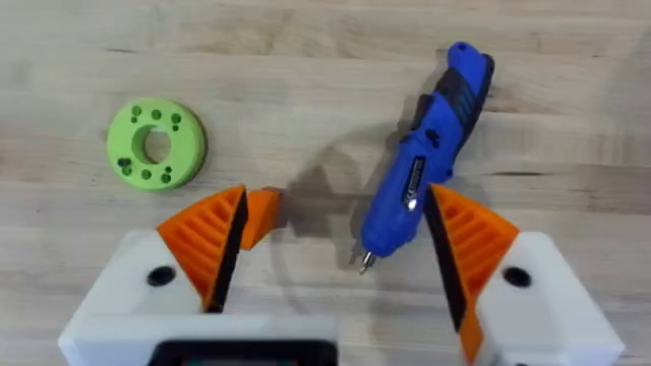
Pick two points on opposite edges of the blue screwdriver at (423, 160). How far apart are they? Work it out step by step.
Physical size ≈ 19.8 cm
Edge pixels: (379, 257), (475, 50)
Size in the image = √((475 - 379)² + (257 - 50)²) = 228 px
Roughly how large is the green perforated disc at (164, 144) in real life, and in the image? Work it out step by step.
Physical size ≈ 9.1 cm
Edge pixels: (107, 144), (204, 144)
Size in the image = 204 - 107 = 97 px
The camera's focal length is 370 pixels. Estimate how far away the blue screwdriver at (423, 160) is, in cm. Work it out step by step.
Depth = focal length × physical size / size in the image = 370 × 19.8 / 228 = 32.1 cm
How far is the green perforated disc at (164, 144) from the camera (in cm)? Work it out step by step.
Depth = focal length × physical size / size in the image = 370 × 9.1 / 97 = 34.7 cm
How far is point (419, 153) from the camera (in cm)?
31.9
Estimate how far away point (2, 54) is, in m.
0.374
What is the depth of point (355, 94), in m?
0.360
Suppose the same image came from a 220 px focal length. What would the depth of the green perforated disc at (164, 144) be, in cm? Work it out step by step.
Depth = focal length × physical size / size in the image = 220 × 9.1 / 97 = 20.6 cm
